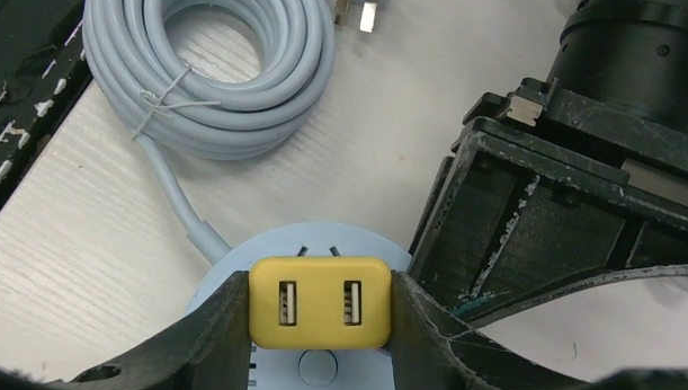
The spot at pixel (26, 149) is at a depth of 21.6 cm.
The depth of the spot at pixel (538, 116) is 15.1 cm.
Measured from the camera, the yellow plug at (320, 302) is 13.5 cm away.
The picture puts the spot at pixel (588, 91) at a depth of 16.7 cm.
